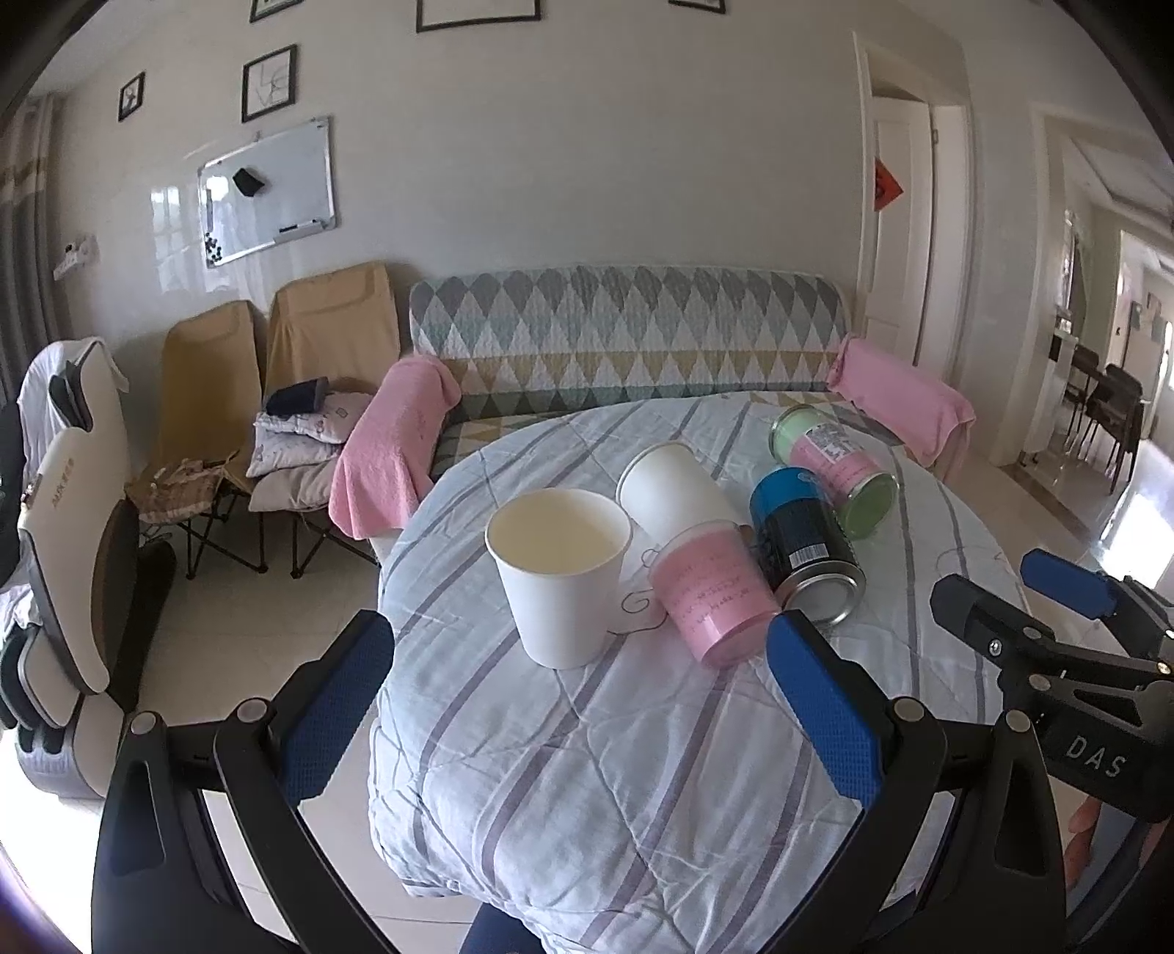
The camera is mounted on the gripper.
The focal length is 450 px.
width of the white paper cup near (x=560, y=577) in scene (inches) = 2.5
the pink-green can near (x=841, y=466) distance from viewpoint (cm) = 32.2
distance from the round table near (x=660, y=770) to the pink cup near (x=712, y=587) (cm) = 10.1
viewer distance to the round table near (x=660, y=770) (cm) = 18.9
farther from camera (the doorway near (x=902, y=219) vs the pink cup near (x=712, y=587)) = doorway
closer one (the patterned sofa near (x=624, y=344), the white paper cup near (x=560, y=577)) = white paper cup
